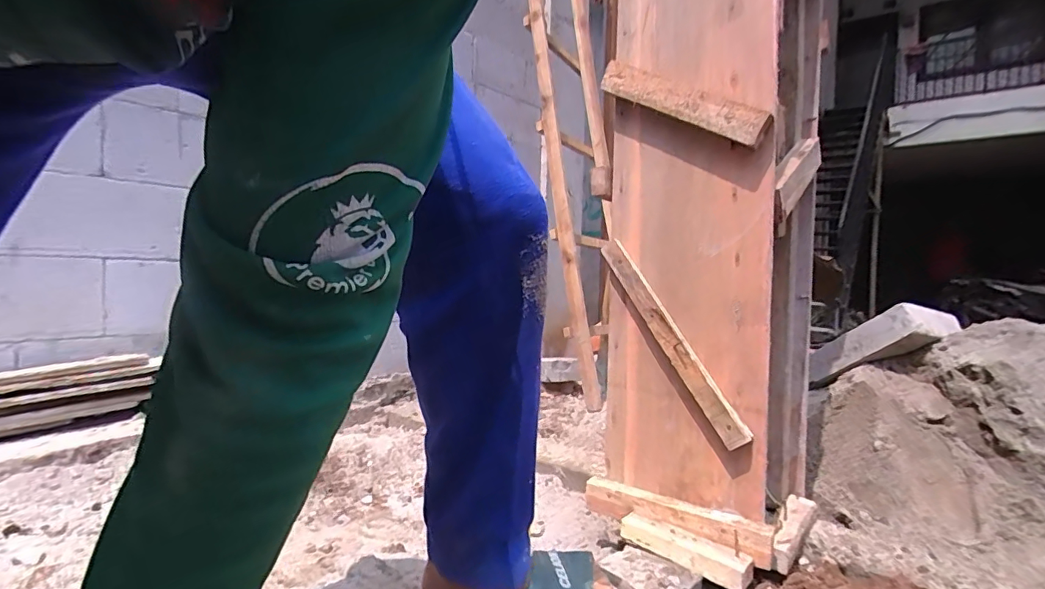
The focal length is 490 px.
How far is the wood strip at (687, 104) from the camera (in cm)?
86.7
